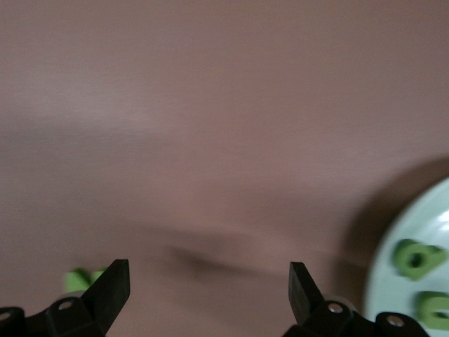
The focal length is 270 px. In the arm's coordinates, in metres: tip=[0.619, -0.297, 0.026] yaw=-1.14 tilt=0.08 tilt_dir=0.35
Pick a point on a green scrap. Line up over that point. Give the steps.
Green scrap: pixel (83, 279)
Spot straight below the gripper: (212, 257)
Error right in the picture ≈ -0.093 m
Error up in the picture ≈ -0.015 m
Picture right, in the arm's axes = (cos(yaw), sin(yaw)) = (cos(-1.14), sin(-1.14)) = (0.418, -0.909)
Picture up, in the arm's axes = (-sin(yaw), cos(yaw)) = (0.909, 0.418)
Move = error right · picture right + error up · picture up = -0.093 · (0.418, -0.909) + (-0.015) · (0.909, 0.418) = (-0.053, 0.078) m
Goal = tip + move = (0.619, -0.297) + (-0.053, 0.078) = (0.566, -0.219) m
Length of the move = √((-0.053)² + 0.078²) = 0.094 m
Lined up before the move (within 0.02 m)? 0.094 ≥ 0.02, so no
